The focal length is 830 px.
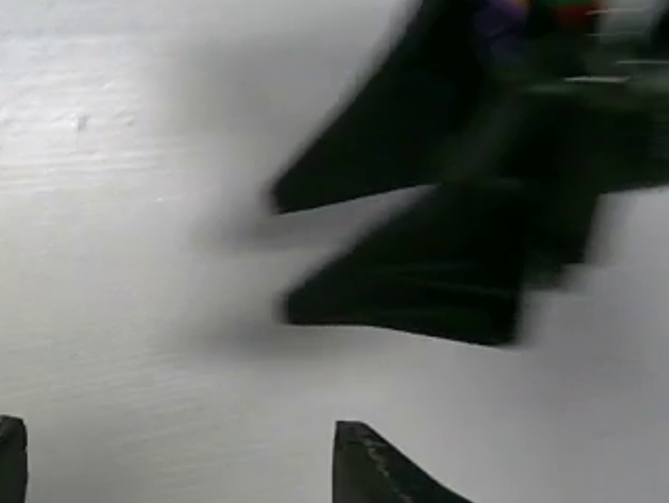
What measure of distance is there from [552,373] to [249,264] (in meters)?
0.180

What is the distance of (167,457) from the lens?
383 millimetres

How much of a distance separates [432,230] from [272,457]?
19.2 centimetres

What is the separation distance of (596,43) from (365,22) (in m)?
0.212

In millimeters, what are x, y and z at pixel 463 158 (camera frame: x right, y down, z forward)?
(35, -25, 241)

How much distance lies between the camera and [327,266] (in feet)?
0.891

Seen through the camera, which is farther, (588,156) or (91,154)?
(91,154)

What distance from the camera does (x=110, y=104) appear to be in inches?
14.76

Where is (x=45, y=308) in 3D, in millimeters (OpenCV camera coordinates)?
(-131, 25, 362)

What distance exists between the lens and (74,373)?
1.204 feet

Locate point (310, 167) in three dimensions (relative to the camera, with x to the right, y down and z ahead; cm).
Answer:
(-1.0, -3.1, 31.5)

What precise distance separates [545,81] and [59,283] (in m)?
0.236

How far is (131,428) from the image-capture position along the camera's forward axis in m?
0.376

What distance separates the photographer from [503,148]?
229 mm

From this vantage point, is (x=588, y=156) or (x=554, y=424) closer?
(x=588, y=156)

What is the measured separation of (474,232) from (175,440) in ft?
0.647

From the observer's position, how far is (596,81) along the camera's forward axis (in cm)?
21.6

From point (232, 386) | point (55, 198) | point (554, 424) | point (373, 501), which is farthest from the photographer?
point (554, 424)

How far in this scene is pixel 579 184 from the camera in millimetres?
238

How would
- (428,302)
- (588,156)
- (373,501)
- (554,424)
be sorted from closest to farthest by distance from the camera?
1. (373,501)
2. (588,156)
3. (428,302)
4. (554,424)

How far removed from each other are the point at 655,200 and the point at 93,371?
1.041ft

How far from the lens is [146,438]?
0.379m

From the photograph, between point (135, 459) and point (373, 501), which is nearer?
point (373, 501)
